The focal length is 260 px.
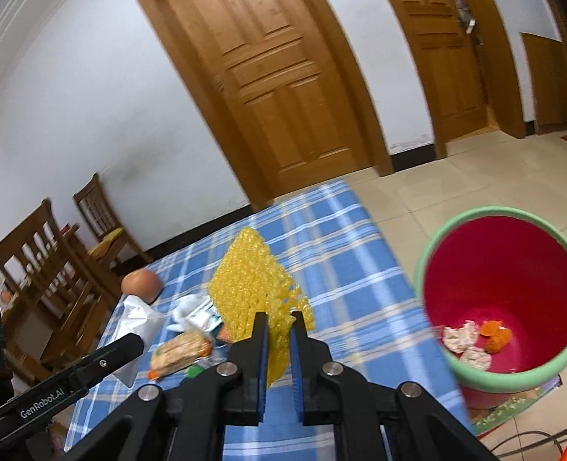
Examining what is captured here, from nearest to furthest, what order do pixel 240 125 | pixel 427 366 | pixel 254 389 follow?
pixel 254 389 → pixel 427 366 → pixel 240 125

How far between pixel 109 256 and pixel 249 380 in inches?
72.97

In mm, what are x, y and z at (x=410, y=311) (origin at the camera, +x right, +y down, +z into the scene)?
(120, 73, 213)

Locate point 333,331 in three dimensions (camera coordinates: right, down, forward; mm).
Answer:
(49, 98, 234)

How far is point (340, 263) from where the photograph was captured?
0.307 m

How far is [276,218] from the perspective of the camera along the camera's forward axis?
0.468 metres

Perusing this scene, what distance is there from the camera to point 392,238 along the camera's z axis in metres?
1.127

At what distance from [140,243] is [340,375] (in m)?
2.205

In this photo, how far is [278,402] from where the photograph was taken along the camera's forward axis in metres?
0.193

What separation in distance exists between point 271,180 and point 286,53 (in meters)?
0.934

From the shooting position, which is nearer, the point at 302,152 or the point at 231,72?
the point at 231,72

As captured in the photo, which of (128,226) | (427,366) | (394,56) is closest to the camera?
(427,366)

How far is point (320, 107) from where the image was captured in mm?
1583

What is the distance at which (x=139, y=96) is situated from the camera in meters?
1.308

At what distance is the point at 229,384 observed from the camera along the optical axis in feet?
0.219

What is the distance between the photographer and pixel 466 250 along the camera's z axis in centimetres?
31.1

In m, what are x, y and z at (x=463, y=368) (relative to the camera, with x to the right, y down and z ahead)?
(0.168, 0.121, 0.168)

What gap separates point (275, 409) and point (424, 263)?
238 millimetres

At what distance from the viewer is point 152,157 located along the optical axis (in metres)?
1.544

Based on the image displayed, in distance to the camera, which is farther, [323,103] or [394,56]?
[323,103]

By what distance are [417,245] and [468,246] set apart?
30.65 inches

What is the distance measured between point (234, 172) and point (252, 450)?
159.4 centimetres

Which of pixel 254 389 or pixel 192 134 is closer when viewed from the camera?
pixel 254 389
